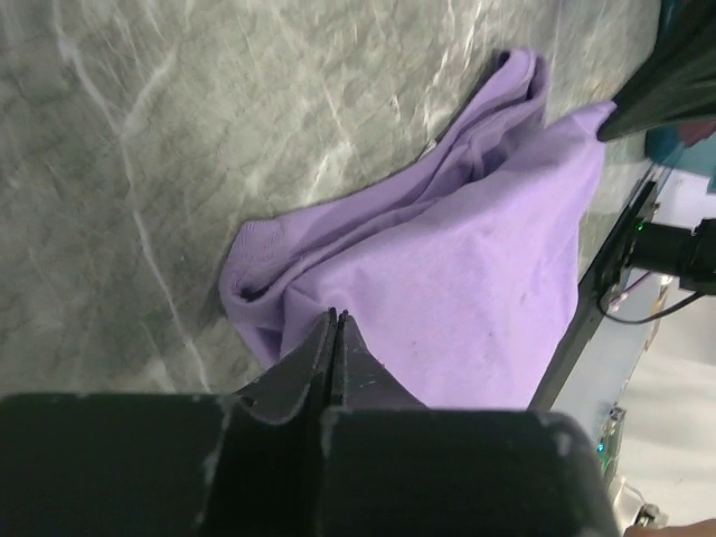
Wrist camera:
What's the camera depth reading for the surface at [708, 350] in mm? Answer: 1051 mm.
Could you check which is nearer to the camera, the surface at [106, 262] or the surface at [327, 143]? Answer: The surface at [106, 262].
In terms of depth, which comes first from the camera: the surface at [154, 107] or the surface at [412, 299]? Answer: The surface at [154, 107].
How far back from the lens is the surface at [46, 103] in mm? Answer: 108 mm.
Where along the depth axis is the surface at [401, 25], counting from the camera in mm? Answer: 187 mm.
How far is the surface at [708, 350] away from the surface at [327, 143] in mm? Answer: 1256 mm.
